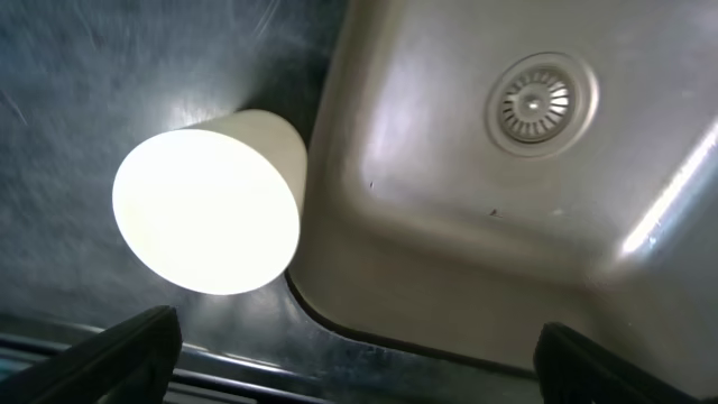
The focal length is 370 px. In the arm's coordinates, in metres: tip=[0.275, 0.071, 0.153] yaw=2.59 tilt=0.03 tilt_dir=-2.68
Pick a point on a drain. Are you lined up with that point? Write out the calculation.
Drain: pixel (537, 103)
Where the gripper would land: (358, 152)
Gap right in the image ≈ 0.109 m
Gap up in the image ≈ 0.032 m
Image right, in the arm's axes = (cos(yaw), sin(yaw)) = (cos(2.59), sin(2.59)) = (-0.852, 0.524)
Image up, in the arm's axes = (-sin(yaw), cos(yaw)) = (-0.524, -0.852)
Move = gap right · image right + gap up · image up = 0.109 · (-0.852, 0.524) + 0.032 · (-0.524, -0.852) = (-0.110, 0.030) m
New position = tip + move = (0.275, 0.071) + (-0.110, 0.030) = (0.165, 0.101) m
Distance to move = √((-0.110)² + 0.030²) = 0.114 m
Lined up (within 0.02 m)? 0.114 ≥ 0.02, so no
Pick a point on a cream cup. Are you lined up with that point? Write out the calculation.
Cream cup: pixel (214, 208)
Where the gripper would land: (358, 152)
Gap right in the image ≈ -0.054 m
Gap up in the image ≈ 0.010 m (as if seen from straight overhead; perspective puts the point's pixel below the landing spot)
Image right, in the arm's axes = (cos(yaw), sin(yaw)) = (cos(2.59), sin(2.59)) = (-0.852, 0.524)
Image up, in the arm's axes = (-sin(yaw), cos(yaw)) = (-0.524, -0.852)
Move = gap right · image right + gap up · image up = -0.054 · (-0.852, 0.524) + 0.010 · (-0.524, -0.852) = (0.041, -0.037) m
New position = tip + move = (0.275, 0.071) + (0.041, -0.037) = (0.316, 0.034) m
Distance to move = √(0.041² + (-0.037)²) = 0.055 m
Lined up (within 0.02 m)? 0.055 ≥ 0.02, so no
